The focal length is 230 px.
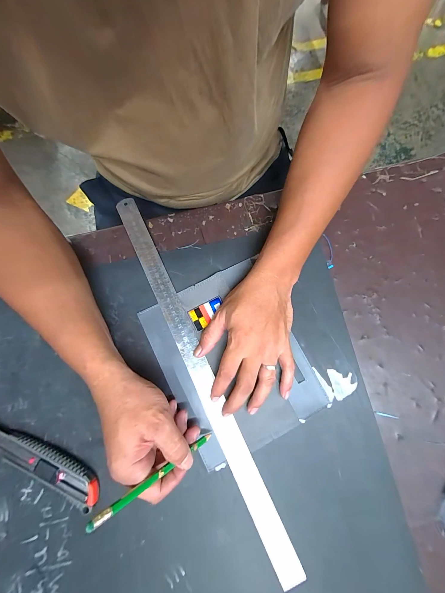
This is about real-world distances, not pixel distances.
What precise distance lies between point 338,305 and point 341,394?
116mm

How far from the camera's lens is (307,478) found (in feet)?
0.929

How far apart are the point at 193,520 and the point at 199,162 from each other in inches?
17.08

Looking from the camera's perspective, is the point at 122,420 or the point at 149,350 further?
the point at 149,350

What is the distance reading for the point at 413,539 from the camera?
0.272 m

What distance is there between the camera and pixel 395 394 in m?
0.299

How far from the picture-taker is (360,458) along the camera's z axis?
0.936 feet

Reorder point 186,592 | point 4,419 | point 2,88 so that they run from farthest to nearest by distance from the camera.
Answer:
1. point 4,419
2. point 186,592
3. point 2,88

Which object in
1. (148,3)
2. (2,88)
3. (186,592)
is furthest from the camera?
(186,592)

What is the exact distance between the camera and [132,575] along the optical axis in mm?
267

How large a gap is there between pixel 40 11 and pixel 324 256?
35.5 cm

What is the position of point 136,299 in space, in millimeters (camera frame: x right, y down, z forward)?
(-122, 4, 330)

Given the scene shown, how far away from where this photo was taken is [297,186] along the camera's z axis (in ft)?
0.898

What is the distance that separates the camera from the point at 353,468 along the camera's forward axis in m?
0.282

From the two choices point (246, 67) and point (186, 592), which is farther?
point (186, 592)

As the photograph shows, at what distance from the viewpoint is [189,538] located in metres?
0.273

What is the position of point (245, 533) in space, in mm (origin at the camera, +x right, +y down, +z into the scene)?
(26, 275, 271)

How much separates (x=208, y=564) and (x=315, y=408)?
0.704 feet

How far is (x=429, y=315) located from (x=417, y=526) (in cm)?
25.4

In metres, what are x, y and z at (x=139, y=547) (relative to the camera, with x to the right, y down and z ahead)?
(-0.097, 0.291, 0.271)

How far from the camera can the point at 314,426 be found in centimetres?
29.2

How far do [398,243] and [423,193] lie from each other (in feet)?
0.317

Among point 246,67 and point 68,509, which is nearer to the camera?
point 246,67
